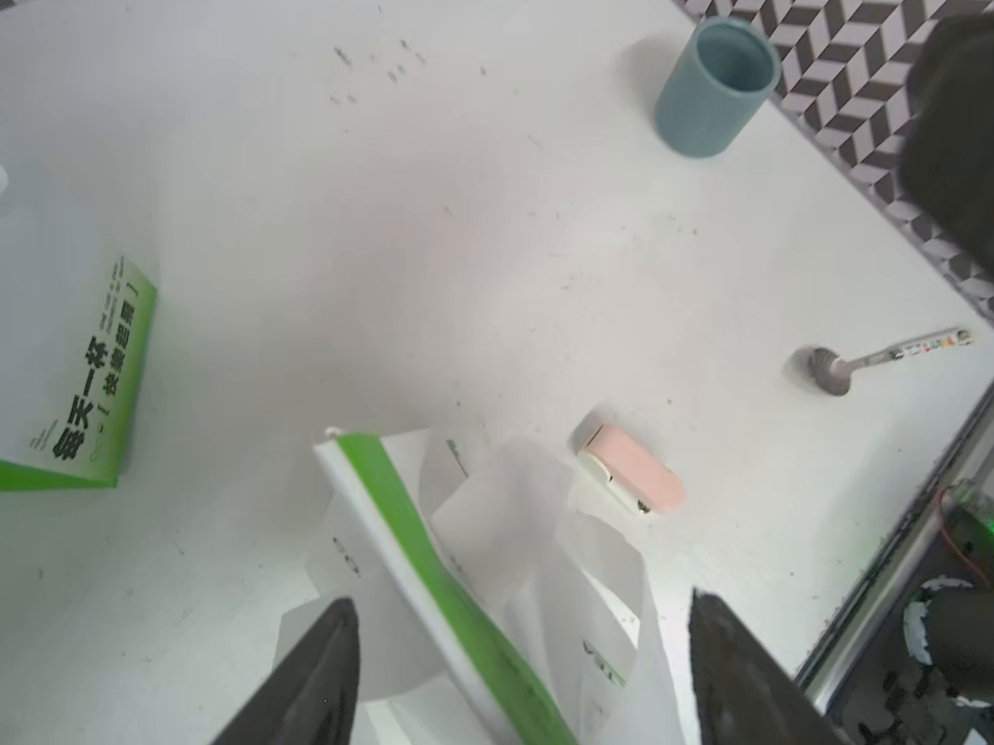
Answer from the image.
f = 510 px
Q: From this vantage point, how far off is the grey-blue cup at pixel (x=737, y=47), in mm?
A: 416 mm
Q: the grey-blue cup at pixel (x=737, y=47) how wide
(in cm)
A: 6.9 cm
